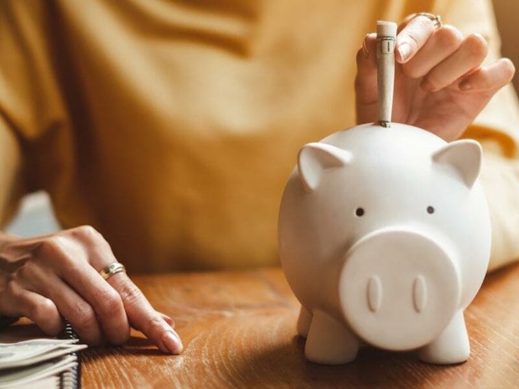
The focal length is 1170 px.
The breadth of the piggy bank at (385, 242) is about 12.8 cm.
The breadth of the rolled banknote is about 1.0 cm.
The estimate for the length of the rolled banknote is 6.3 cm.
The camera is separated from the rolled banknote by 70.6 cm.
